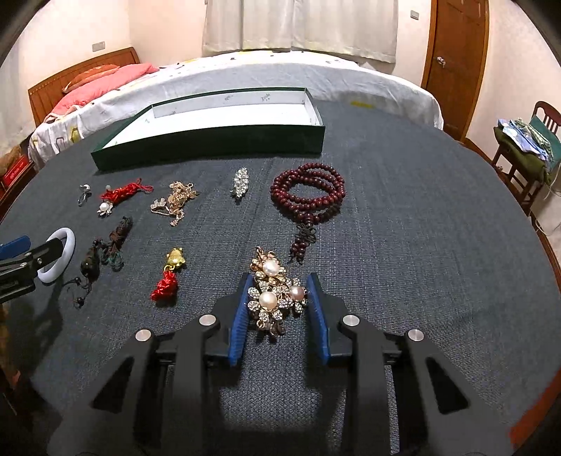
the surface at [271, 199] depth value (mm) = 184
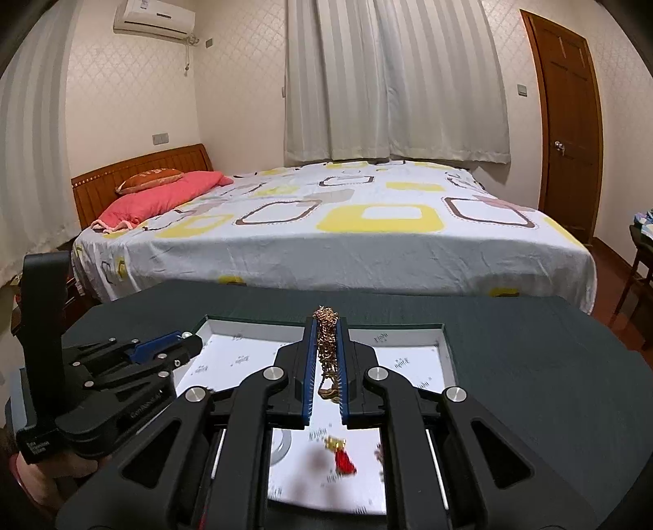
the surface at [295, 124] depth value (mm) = 1644
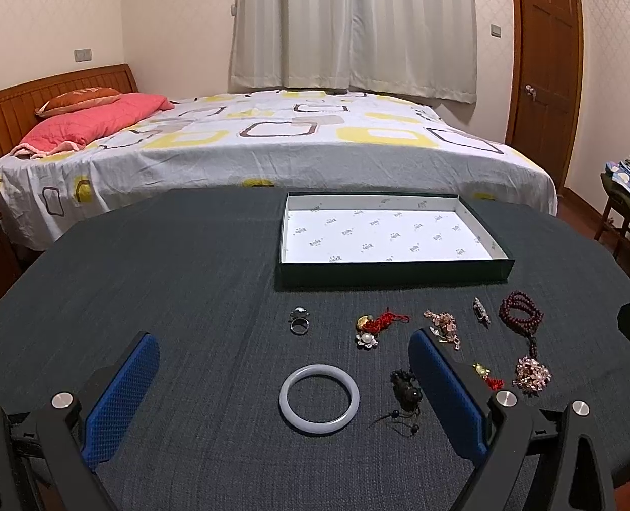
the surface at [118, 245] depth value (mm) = 453
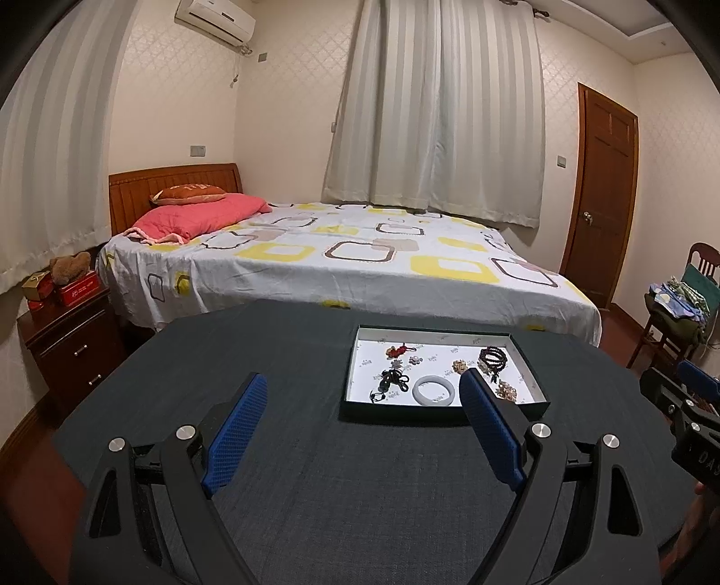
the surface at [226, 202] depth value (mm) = 1403
